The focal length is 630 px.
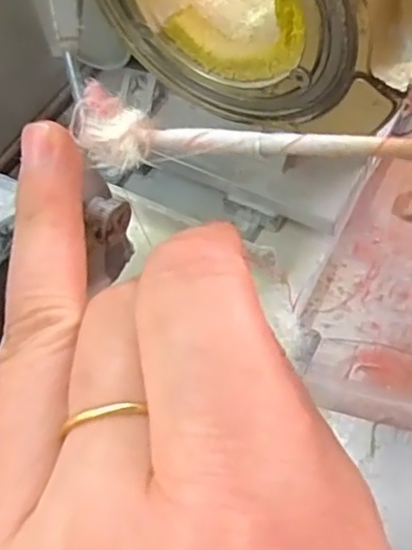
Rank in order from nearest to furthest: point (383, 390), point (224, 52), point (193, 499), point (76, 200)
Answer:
point (193, 499), point (76, 200), point (224, 52), point (383, 390)

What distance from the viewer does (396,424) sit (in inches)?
10.03

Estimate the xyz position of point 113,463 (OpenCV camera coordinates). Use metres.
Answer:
(-0.014, 0.028, 0.102)

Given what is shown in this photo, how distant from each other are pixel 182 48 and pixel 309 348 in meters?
0.124

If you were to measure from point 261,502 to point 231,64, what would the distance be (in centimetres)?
14.0

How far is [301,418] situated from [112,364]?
1.30 inches

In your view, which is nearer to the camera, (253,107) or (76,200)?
(76,200)

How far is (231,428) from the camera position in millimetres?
98

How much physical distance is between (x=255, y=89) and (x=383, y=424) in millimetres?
140

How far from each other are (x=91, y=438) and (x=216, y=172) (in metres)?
0.183

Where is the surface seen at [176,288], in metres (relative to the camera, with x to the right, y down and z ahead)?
(-0.005, 0.002, 0.108)

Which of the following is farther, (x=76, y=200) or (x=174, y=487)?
(x=76, y=200)

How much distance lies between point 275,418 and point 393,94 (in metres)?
0.106

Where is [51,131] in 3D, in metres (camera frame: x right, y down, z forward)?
(-0.034, -0.032, 0.136)

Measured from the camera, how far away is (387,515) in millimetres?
242

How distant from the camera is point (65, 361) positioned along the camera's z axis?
0.122 m

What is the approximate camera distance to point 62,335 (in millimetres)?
123

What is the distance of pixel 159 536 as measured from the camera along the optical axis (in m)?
0.093

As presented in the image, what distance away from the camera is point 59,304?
0.416 ft

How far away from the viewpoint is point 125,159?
0.151 meters

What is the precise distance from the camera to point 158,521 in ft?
0.308

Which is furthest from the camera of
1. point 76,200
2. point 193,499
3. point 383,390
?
point 383,390

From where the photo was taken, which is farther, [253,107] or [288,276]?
[288,276]
